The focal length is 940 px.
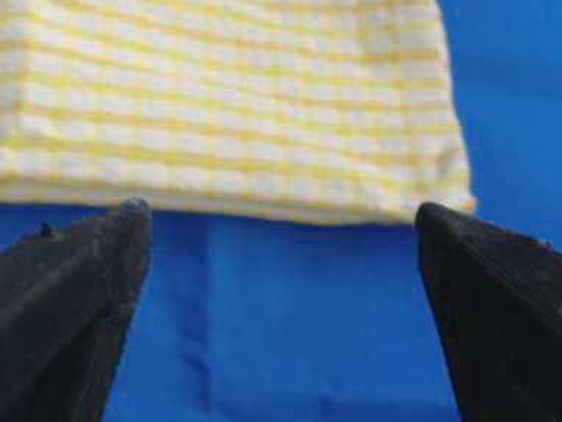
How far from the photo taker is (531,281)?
0.116 metres

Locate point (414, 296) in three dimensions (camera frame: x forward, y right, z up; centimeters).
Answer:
(34.1, 4.8, -3.1)

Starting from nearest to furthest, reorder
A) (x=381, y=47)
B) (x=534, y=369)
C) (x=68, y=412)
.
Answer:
(x=534, y=369), (x=68, y=412), (x=381, y=47)

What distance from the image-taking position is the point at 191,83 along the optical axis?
352 mm

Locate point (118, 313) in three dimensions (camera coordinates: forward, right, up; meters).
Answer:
(0.147, -0.025, -0.016)

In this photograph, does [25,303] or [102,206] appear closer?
[25,303]

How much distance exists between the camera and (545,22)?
42.9cm

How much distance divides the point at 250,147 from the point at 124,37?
0.068 metres

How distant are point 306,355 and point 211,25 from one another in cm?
13.9

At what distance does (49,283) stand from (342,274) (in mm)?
228

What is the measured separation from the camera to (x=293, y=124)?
0.353 meters

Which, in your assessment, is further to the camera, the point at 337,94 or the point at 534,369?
the point at 337,94

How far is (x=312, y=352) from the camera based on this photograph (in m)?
0.320

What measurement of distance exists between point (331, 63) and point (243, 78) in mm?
39

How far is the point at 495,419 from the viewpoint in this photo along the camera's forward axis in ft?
0.428

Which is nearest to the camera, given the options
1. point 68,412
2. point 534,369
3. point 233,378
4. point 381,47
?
point 534,369

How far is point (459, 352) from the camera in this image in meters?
0.142

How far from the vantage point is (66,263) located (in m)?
0.124

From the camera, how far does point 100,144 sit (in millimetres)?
327

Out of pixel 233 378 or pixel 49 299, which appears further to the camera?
pixel 233 378

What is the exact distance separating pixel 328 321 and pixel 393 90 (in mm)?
103

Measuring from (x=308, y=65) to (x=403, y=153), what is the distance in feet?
0.176

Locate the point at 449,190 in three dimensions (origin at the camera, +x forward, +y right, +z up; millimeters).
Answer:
(348, 63, 8)
